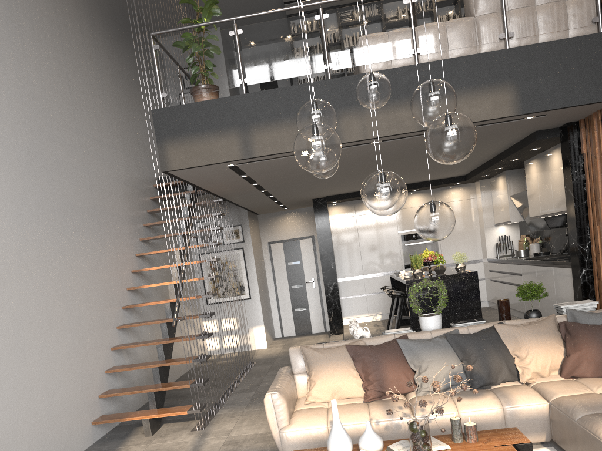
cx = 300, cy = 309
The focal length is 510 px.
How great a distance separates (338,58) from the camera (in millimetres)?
4897

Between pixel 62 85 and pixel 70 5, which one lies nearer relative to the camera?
pixel 62 85

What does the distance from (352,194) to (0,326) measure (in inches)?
250

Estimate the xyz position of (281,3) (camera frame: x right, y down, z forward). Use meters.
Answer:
(-0.34, -5.22, 8.77)

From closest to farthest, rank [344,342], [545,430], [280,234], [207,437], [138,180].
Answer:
[545,430], [344,342], [207,437], [138,180], [280,234]

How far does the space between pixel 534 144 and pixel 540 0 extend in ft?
5.34

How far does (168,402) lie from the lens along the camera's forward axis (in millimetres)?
6713

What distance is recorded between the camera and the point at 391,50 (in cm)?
485

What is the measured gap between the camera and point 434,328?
4.88m

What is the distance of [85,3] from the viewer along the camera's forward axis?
21.7 feet

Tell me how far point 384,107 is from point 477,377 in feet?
8.61

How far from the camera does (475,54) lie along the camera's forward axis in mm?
4724

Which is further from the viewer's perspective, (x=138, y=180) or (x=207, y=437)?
(x=138, y=180)

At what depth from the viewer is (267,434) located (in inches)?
193

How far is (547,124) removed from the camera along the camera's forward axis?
539 cm

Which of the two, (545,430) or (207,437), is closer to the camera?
(545,430)

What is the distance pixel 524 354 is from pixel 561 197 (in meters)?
3.06

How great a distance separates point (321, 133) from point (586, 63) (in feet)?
11.9

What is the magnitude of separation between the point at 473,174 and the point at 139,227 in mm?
5342

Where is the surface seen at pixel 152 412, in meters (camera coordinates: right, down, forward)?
(-1.57, 1.10, 5.46)

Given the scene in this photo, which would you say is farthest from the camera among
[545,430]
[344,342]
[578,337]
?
[344,342]

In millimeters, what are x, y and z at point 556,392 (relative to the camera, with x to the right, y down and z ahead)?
(1879, 614, 3785)

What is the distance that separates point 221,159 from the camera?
501cm
